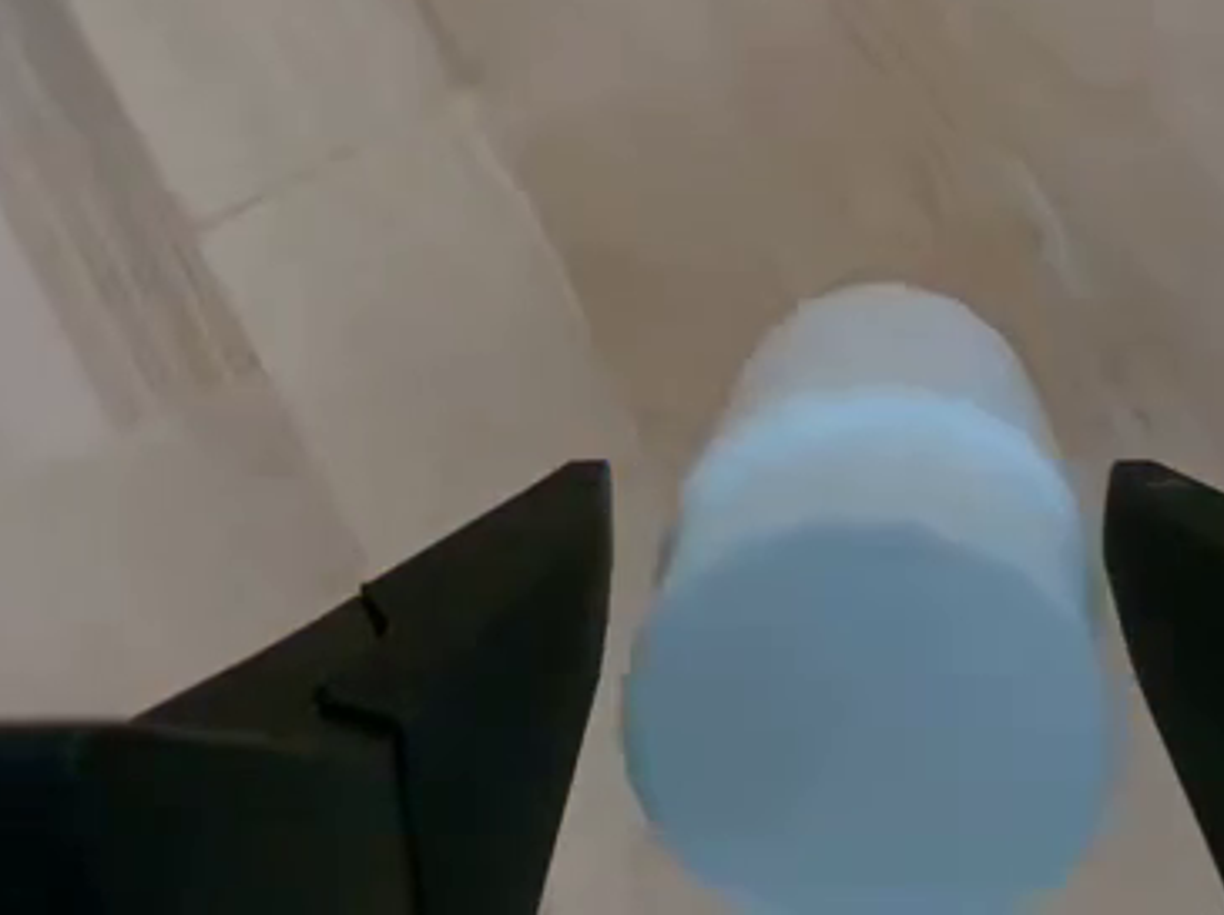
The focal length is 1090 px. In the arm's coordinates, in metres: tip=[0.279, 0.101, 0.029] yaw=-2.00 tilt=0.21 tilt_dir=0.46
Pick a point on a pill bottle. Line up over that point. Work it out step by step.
Pill bottle: pixel (870, 598)
Going straight down, the gripper lands at: (854, 501)
Error right in the image ≈ 0.003 m
Error up in the image ≈ 0.000 m
Image right, in the arm's axes = (cos(yaw), sin(yaw)) = (cos(-2.00), sin(-2.00)) = (-0.416, -0.909)
Image up, in the arm's axes = (-sin(yaw), cos(yaw)) = (0.909, -0.416)
Move = error right * image right + error up * image up = 0.003 * (-0.416, -0.909) + 0.000 * (0.909, -0.416) = (-0.001, -0.003) m
Goal = tip + move = (0.279, 0.101) + (-0.001, -0.003) = (0.278, 0.098) m
Distance to move = sqrt((-0.001)^2 + (-0.003)^2) = 0.003 m
Lined up before the move (within 0.02 m)? 0.003 < 0.02, so yes
